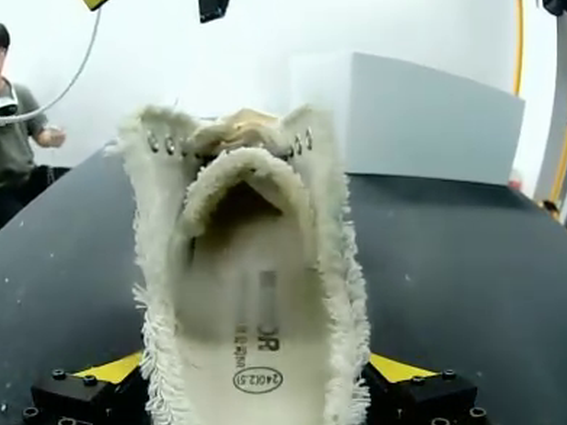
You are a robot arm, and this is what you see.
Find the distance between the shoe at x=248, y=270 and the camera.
132mm
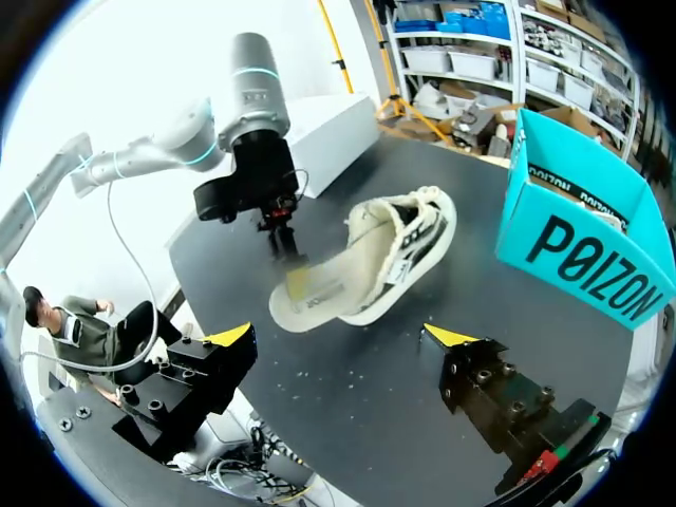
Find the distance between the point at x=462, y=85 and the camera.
1600mm
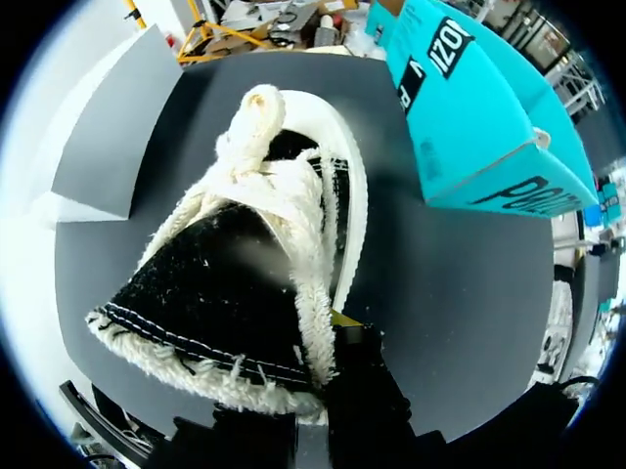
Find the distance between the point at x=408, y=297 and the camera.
195mm
